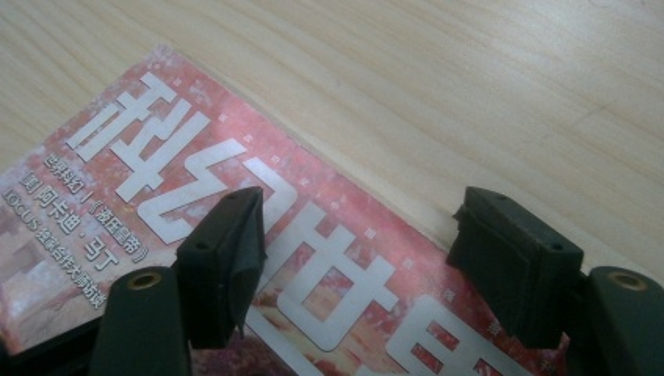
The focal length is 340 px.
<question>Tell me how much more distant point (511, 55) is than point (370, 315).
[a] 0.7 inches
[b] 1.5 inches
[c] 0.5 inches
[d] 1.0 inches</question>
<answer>b</answer>
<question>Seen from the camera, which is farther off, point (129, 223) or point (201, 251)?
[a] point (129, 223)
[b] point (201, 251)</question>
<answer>a</answer>
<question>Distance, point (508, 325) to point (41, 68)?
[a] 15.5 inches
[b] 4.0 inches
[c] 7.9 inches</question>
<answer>c</answer>
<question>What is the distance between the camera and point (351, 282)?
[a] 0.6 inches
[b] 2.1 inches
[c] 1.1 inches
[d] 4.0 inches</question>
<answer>d</answer>
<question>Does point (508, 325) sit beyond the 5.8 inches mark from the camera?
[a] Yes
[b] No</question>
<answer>b</answer>
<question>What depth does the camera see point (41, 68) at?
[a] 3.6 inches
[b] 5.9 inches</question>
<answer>b</answer>
